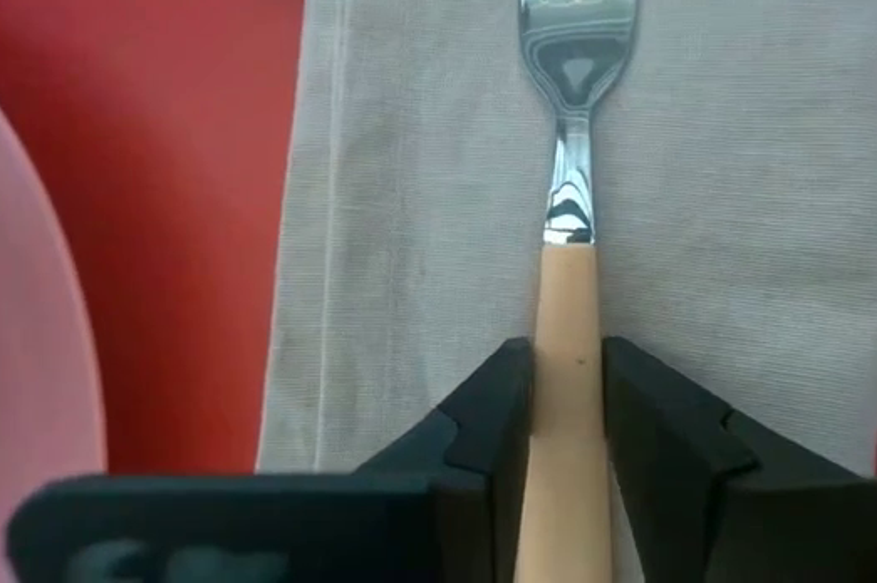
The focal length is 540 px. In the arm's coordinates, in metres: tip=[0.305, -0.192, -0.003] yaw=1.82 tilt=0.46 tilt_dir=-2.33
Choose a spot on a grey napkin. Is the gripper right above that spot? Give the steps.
Grey napkin: at (742, 232)
Going straight down, the gripper lands at: (572, 373)
Offset right in the picture ≈ 0.030 m
Offset up in the picture ≈ 0.026 m
Picture right, in the arm's axes = (cos(yaw), sin(yaw)) = (cos(1.82), sin(1.82)) = (-0.247, 0.969)
Picture up, in the arm's axes = (-sin(yaw), cos(yaw)) = (-0.969, -0.247)
Move = offset right * picture right + offset up * picture up = 0.030 * (-0.247, 0.969) + 0.026 * (-0.969, -0.247) = (-0.033, 0.023) m
New position = tip + move = (0.305, -0.192) + (-0.033, 0.023) = (0.272, -0.169) m
Distance to move = sqrt((-0.033)^2 + 0.023^2) = 0.040 m
Lined up (within 0.02 m)? 0.040 >= 0.02, so no
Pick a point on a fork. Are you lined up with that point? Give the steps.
Fork: at (562, 81)
Going straight down, the gripper lands at: (572, 373)
Offset right in the picture ≈ 0.000 m
Offset up in the picture ≈ 0.055 m
Picture right, in the arm's axes = (cos(yaw), sin(yaw)) = (cos(1.82), sin(1.82)) = (-0.247, 0.969)
Picture up, in the arm's axes = (-sin(yaw), cos(yaw)) = (-0.969, -0.247)
Move = offset right * picture right + offset up * picture up = 0.000 * (-0.247, 0.969) + 0.055 * (-0.969, -0.247) = (-0.053, -0.014) m
New position = tip + move = (0.305, -0.192) + (-0.053, -0.014) = (0.252, -0.206) m
Distance to move = sqrt((-0.053)^2 + (-0.014)^2) = 0.055 m
Lined up (within 0.02 m)? 0.055 >= 0.02, so no
